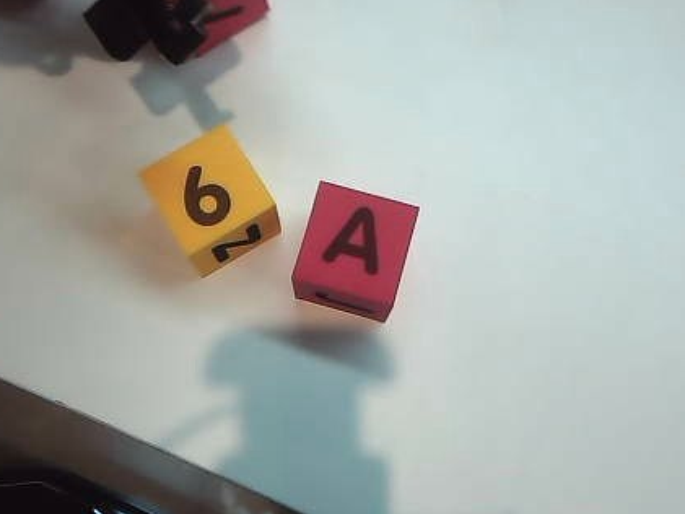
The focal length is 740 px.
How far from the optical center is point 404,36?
437mm

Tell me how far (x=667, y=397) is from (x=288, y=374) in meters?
0.197

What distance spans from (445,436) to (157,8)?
0.810 feet

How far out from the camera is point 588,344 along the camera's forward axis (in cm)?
39.6

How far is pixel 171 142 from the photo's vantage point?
416 mm

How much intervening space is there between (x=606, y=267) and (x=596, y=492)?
11.7 centimetres

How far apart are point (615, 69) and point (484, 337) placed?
0.178 meters

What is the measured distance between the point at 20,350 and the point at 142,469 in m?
0.760

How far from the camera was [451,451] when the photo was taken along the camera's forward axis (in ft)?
1.248

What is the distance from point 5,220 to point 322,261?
0.605ft

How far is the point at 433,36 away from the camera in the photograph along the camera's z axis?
0.437 m

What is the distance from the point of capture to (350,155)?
0.418m

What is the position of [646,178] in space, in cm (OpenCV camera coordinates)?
(17.0, -4.4, 42.0)

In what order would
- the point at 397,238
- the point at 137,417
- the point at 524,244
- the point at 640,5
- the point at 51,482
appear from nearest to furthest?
the point at 397,238, the point at 137,417, the point at 524,244, the point at 640,5, the point at 51,482

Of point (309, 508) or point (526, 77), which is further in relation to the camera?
point (526, 77)

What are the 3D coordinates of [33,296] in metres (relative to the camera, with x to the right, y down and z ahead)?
(-0.165, 0.021, 0.393)

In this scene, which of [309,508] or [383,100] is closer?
[309,508]

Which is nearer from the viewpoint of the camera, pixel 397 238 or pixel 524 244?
pixel 397 238

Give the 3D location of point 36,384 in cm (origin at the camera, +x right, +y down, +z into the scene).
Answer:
(-15.9, 6.6, 38.2)

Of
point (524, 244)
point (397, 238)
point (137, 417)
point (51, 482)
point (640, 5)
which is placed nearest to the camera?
point (397, 238)

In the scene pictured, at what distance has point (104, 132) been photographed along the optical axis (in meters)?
0.417

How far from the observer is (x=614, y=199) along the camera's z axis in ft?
1.365

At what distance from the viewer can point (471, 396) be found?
0.388 metres
